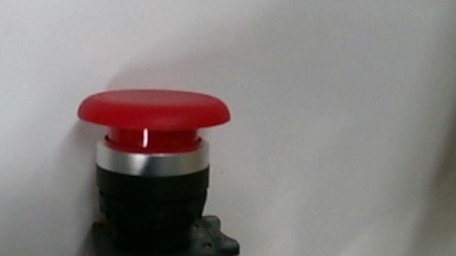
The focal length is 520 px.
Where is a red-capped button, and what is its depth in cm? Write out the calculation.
Position in the image: (149, 121)
Endpoints: (87, 121), (227, 121)
Apparent size = 227 − 87 = 140 px
Real size ≈ 3.5 cm
Depth = focal length × real size ÷ apparent size = 520 × 3.5 ÷ 140 = 13.0 cm
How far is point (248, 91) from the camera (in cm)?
16.0
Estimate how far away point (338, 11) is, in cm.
16.3
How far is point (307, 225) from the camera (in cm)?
16.5
